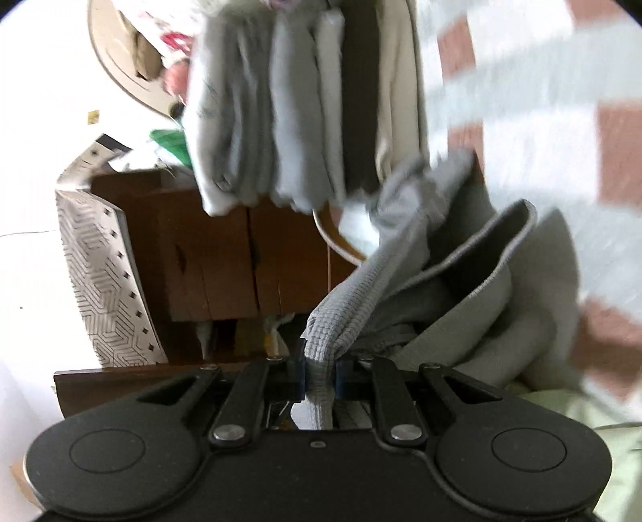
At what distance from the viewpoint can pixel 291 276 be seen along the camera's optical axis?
740 millimetres

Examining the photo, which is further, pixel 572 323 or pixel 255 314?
pixel 255 314

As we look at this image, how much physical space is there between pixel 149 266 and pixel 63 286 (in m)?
0.246

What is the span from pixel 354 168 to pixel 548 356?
313 millimetres

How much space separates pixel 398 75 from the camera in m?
0.332

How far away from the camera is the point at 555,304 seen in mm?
184

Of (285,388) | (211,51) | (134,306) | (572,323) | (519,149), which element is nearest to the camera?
(285,388)

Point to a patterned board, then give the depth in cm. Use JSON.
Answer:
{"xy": [108, 281], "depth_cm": 55.2}

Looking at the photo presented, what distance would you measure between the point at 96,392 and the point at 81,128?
42.05 inches

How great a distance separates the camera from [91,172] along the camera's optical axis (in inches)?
18.50

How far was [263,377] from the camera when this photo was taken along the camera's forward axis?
3.31 inches

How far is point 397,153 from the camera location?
36.0 centimetres

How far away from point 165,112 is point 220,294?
81.4 cm

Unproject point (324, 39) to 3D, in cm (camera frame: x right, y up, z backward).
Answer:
(0.7, 30.4, -29.7)

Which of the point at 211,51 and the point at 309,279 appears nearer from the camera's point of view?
the point at 211,51

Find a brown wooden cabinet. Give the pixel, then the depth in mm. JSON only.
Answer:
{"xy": [209, 249], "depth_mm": 676}

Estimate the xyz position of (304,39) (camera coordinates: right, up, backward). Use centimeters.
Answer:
(-1.8, 29.4, -28.8)

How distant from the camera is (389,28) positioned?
1.012 feet

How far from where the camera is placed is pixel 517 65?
0.561 ft
